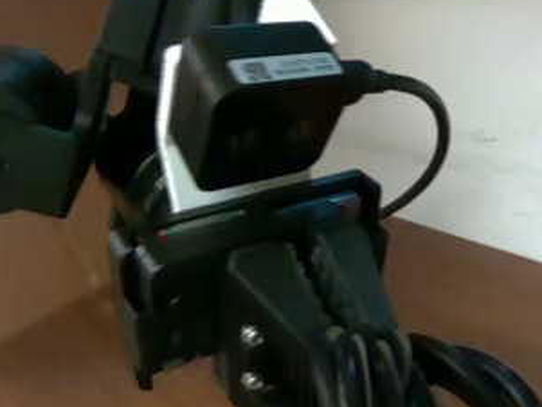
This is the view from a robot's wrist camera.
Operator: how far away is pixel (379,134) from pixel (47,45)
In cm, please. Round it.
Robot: 51
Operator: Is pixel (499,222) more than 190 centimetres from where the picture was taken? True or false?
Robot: false
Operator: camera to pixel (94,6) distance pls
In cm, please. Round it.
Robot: 96
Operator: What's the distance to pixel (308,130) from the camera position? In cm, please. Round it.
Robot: 18
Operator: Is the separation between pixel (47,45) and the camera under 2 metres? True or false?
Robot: true
